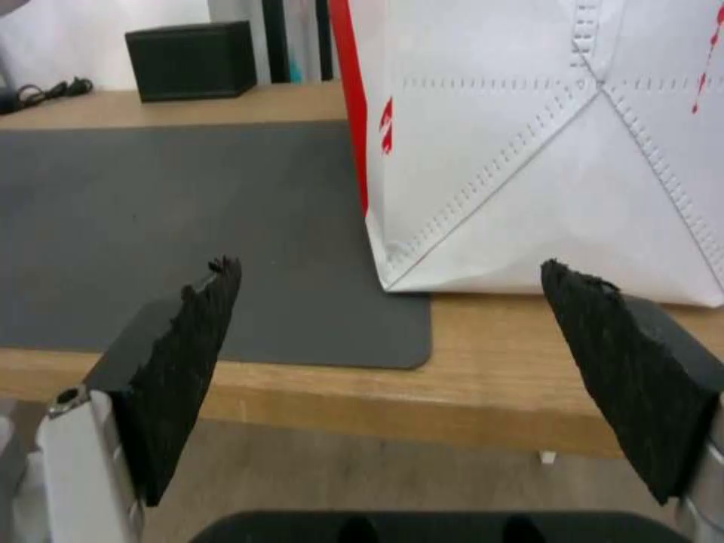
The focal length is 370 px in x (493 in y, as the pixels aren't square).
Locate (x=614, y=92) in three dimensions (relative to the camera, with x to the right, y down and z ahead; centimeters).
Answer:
(12.9, -6.9, 18.9)

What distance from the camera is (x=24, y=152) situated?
537 millimetres

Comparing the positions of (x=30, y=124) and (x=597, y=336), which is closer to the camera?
(x=597, y=336)

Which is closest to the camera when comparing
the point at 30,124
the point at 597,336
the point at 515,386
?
the point at 597,336

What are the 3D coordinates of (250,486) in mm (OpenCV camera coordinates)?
(-343, 486, 1099)

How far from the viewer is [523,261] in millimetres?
231

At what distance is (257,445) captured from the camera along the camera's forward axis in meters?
1.181

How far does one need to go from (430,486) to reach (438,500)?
39 mm

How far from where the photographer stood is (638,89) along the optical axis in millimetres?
187

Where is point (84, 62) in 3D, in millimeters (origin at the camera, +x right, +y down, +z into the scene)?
(-656, -366, 854)

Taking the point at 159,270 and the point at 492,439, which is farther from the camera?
the point at 159,270

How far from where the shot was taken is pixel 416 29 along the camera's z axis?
19.5 centimetres

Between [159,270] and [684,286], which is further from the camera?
[159,270]

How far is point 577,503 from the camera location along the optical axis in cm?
99.9

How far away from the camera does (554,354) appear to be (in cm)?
23.0

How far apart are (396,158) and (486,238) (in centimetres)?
6.8

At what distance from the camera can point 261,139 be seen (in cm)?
54.1

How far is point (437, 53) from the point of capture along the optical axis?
19.7 cm

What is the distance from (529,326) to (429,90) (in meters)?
0.134

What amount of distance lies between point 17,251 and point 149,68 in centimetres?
46.8

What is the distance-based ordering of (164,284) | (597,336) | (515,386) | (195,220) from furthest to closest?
(195,220), (164,284), (515,386), (597,336)

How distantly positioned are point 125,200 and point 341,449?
35.10 inches

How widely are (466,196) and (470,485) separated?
99.3 cm
